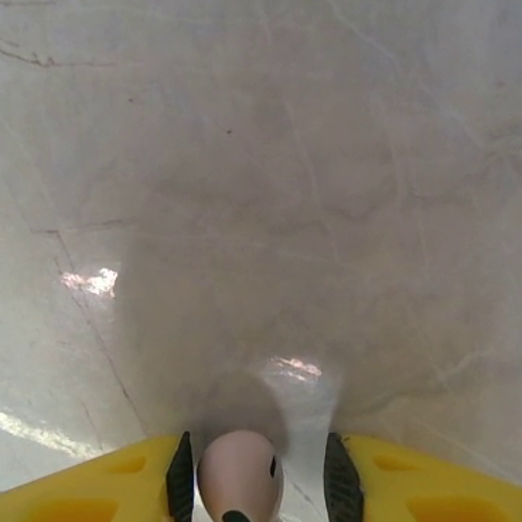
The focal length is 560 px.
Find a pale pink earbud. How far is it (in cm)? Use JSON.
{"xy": [239, 480], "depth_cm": 8.6}
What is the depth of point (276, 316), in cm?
8.2
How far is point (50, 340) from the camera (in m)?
0.089
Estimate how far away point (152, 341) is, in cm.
8.7
